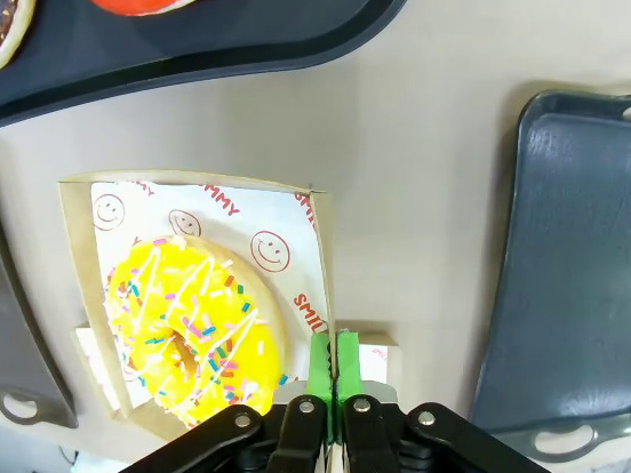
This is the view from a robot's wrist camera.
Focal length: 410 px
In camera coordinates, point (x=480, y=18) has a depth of 0.25 m.
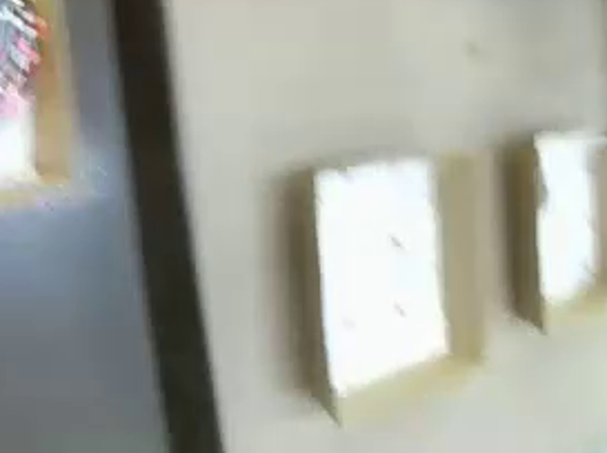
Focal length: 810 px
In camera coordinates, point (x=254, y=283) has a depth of 0.43 m.
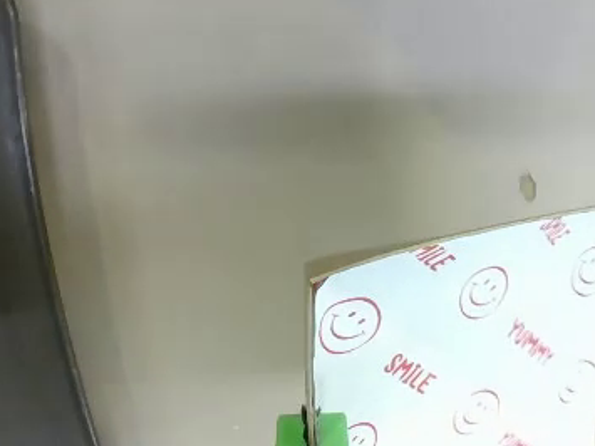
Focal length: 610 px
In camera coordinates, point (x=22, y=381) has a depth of 0.33 m.
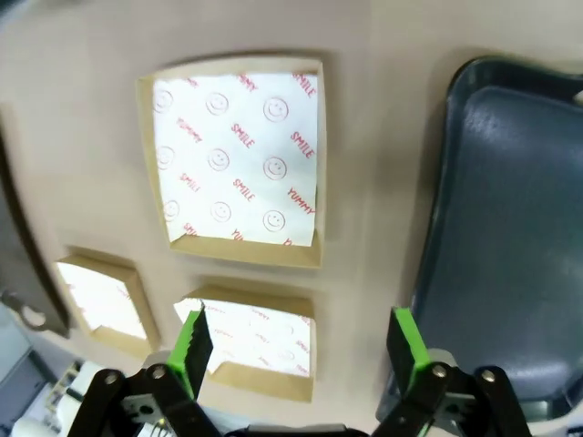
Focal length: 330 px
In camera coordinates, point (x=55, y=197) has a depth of 0.32 m.
